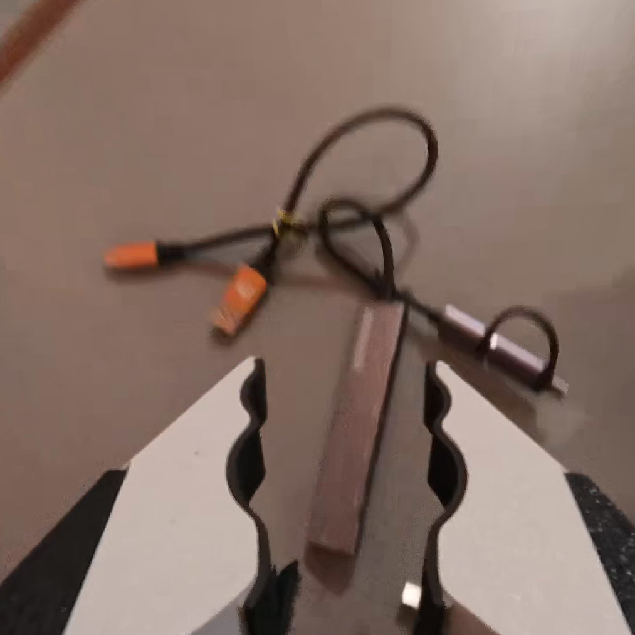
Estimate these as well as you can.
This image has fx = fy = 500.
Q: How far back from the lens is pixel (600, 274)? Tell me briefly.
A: Approximately 8.6 in.
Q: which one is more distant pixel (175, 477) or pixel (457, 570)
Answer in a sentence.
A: Pixel (175, 477) lies farther out.
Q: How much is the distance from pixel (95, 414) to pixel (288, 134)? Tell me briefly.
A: Somewhere around 6.5 in.
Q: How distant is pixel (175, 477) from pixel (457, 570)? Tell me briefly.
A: Approximately 2.0 in.
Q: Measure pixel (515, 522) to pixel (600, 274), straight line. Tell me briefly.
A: Close to 6.9 in.
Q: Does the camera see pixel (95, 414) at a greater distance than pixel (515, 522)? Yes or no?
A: yes
